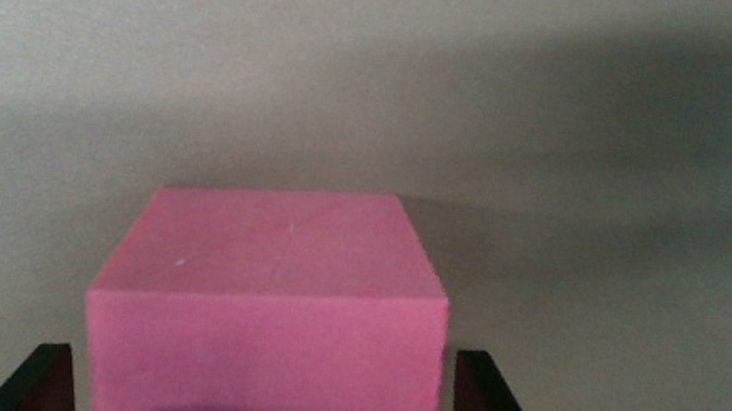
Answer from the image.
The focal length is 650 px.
How big is the sideways gap from the hand to the pink block, and which way? Measure in millimeters. Leave out the unit. Positive means right.
Answer: 5
